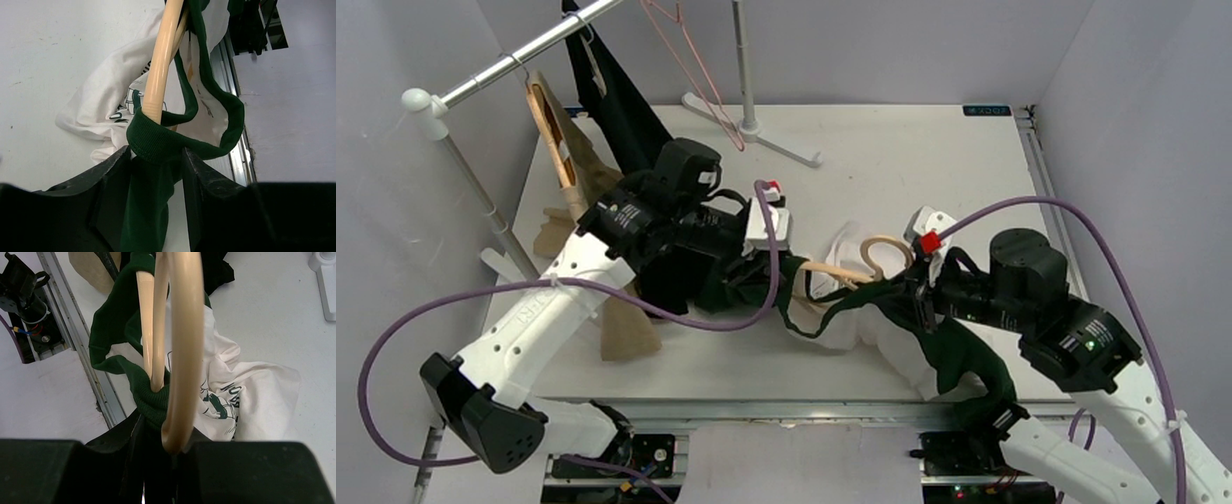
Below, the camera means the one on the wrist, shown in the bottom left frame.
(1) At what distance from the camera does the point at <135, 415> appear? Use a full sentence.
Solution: The point at <135, 415> is at a depth of 4.4 inches.
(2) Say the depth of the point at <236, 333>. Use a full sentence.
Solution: Looking through the camera, the point at <236, 333> is about 18.8 inches away.
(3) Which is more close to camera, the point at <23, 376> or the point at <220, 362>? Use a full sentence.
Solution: Looking at the point at <23, 376> and the point at <220, 362>, what sits nearer the lens is the point at <220, 362>.
